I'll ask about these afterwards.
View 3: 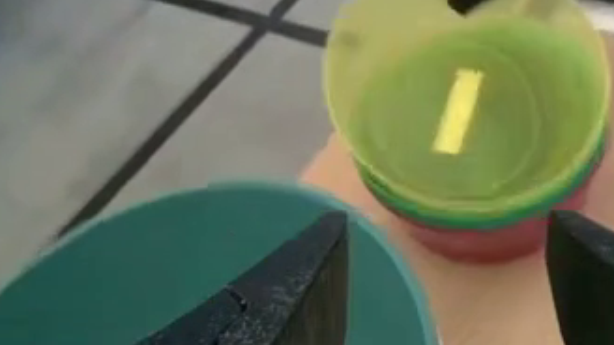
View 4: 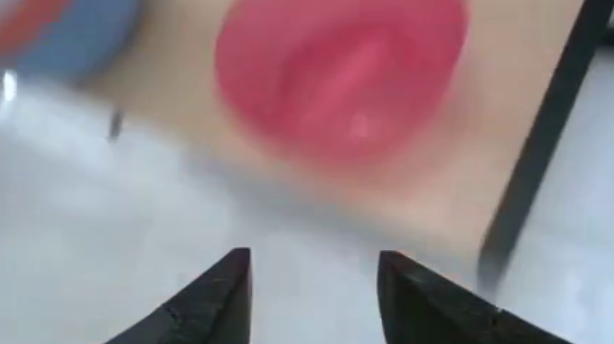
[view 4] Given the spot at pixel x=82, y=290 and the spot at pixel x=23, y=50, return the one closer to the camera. Comparing the spot at pixel x=82, y=290 and the spot at pixel x=23, y=50, the smaller distance from the camera belongs to the spot at pixel x=23, y=50.
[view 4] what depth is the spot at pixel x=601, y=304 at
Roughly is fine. The camera is separated from the spot at pixel x=601, y=304 by 318 millimetres.
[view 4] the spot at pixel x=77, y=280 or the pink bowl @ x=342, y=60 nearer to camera Weighing the spot at pixel x=77, y=280 against the pink bowl @ x=342, y=60 for camera distance, the nearer is the pink bowl @ x=342, y=60.
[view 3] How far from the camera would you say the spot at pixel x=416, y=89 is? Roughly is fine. From the lens, the spot at pixel x=416, y=89 is about 269 millimetres away.
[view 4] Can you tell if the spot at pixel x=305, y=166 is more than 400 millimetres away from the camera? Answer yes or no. no
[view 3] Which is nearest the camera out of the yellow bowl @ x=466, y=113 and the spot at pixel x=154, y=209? Of the yellow bowl @ x=466, y=113 and the spot at pixel x=154, y=209, the camera is closer to the spot at pixel x=154, y=209.
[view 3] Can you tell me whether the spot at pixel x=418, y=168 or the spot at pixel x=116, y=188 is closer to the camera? Between the spot at pixel x=116, y=188 and the spot at pixel x=418, y=168, the nearer to the camera turns out to be the spot at pixel x=418, y=168.
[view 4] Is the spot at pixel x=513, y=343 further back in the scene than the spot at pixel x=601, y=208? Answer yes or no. no
